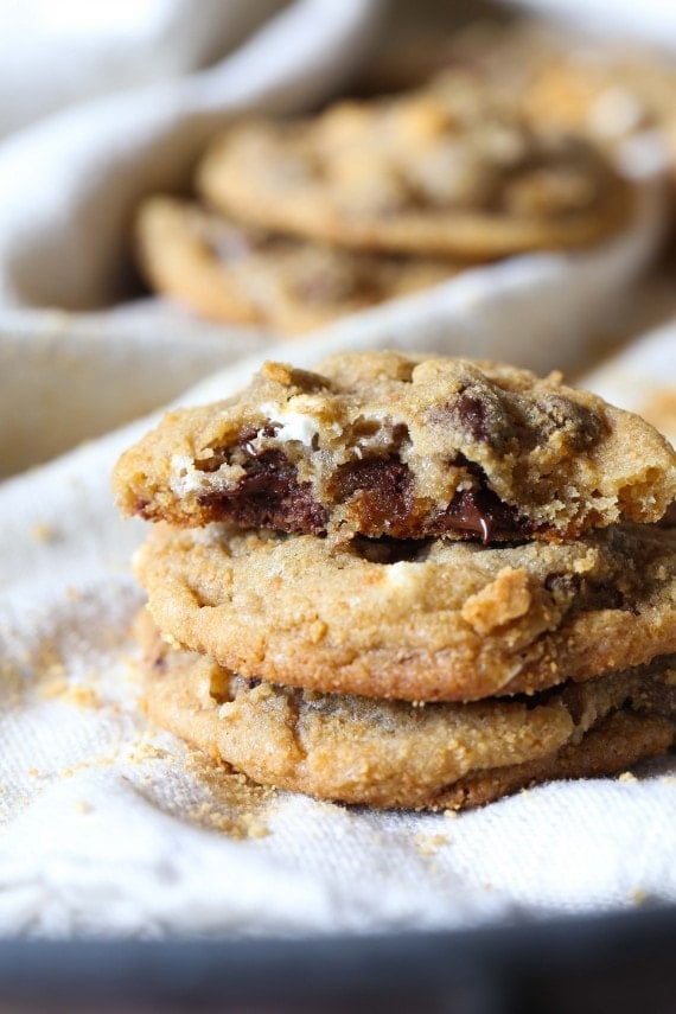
[INFO] distance camera to the melted chocolate chunk at (269, 497): 23.5 cm
[INFO] measured depth of the cookie at (407, 732): 22.9 cm
[INFO] the blurred cookie in background at (265, 270)-the surface at (265, 5) closer to camera: the blurred cookie in background at (265, 270)
[INFO] the surface at (397, 326) range from camera: 33.0 cm
[INFO] the surface at (638, 209) camera depth: 39.8 cm
[INFO] sensor-to-surface at (510, 447) distance: 23.0 cm
[INFO] the blurred cookie in background at (265, 270) to the melted chocolate chunk at (269, 497) dist: 13.0 cm
